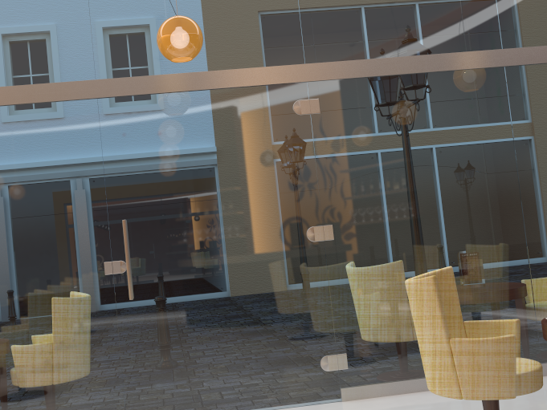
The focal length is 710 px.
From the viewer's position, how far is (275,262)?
550 cm

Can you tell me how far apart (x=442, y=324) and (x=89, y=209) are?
2773 mm

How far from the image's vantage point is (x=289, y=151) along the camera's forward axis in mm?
5581

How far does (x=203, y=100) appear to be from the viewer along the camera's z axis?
550 cm

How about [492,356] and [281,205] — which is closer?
[492,356]

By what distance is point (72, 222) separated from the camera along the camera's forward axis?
5.28 m

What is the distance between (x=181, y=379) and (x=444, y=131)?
283 centimetres

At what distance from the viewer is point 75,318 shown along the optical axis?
5241mm

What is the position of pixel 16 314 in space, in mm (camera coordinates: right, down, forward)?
(-1902, 809, 5177)

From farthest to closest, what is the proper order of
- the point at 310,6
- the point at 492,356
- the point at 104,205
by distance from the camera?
the point at 310,6
the point at 104,205
the point at 492,356

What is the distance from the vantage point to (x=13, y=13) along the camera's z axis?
5305 millimetres

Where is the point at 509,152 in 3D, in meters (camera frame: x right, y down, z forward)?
(1.90, -0.43, 5.87)

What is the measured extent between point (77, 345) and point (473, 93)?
3684 mm

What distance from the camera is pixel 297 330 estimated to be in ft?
18.1

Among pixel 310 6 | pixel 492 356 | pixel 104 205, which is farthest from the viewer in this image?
pixel 310 6

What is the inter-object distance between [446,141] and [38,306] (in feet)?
11.2

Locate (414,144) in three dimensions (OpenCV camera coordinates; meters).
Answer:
(1.12, -0.48, 5.74)

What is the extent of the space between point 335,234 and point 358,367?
1043 mm

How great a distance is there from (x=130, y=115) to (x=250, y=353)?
2.04 metres

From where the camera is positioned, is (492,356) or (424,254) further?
(424,254)

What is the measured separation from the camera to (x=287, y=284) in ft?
18.1

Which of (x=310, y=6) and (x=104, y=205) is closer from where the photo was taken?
(x=104, y=205)

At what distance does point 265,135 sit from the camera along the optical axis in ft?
18.2
